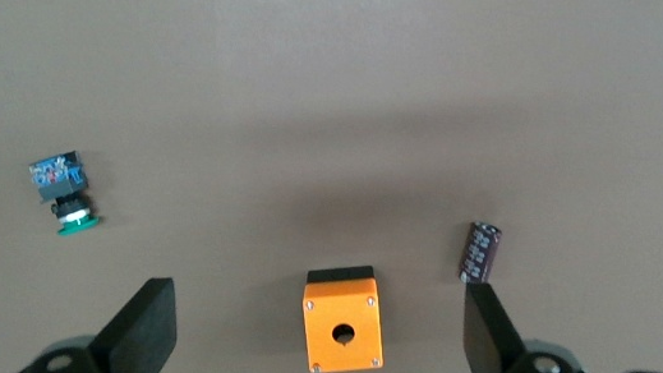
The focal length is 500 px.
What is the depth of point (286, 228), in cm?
52.3
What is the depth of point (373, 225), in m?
0.525
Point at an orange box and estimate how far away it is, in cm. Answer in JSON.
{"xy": [341, 298], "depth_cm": 47.2}
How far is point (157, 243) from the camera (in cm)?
52.0
